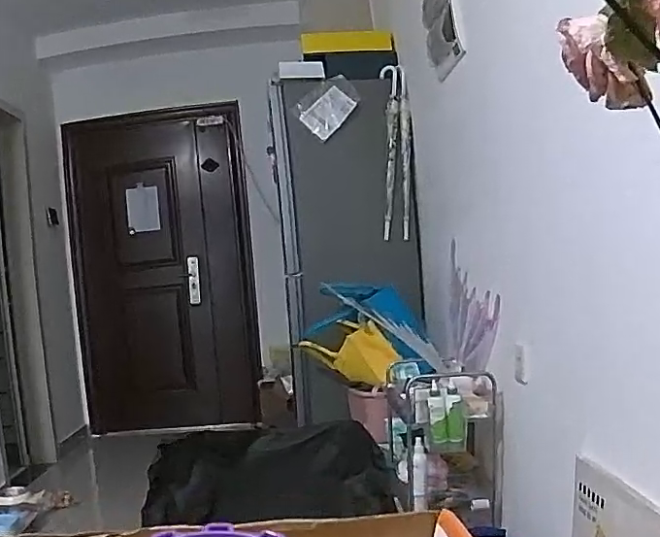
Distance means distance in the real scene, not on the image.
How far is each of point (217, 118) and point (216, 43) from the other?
52.9cm

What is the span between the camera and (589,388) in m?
1.343

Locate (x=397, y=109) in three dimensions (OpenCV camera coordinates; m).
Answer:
(0.293, -0.676, 2.994)

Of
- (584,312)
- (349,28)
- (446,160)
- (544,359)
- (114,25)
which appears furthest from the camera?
(114,25)

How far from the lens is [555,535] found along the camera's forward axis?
57.77 inches

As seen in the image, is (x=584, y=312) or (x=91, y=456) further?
(x=91, y=456)

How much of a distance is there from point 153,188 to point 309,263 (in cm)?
205.2

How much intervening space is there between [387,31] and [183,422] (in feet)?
9.263

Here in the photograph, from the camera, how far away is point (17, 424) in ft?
11.450

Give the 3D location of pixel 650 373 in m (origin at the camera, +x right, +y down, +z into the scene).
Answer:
(0.526, 0.140, 1.091)

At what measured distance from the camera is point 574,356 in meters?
1.421

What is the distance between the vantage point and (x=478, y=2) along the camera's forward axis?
1.833 m

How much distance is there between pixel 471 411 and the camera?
187.0 centimetres

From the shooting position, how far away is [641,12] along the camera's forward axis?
32.9 centimetres

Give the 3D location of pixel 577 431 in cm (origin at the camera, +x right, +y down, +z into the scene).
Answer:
(51.4, 30.6, 140.0)

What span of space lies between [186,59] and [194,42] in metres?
0.136

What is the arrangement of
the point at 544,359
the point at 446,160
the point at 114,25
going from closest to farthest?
1. the point at 544,359
2. the point at 446,160
3. the point at 114,25

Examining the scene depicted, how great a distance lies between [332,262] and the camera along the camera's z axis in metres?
2.984

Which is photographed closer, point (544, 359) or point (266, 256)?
point (544, 359)

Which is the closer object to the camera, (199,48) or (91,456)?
(91,456)

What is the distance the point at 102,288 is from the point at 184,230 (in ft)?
2.186

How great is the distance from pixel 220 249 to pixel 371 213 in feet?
6.235

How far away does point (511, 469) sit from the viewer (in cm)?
182.4
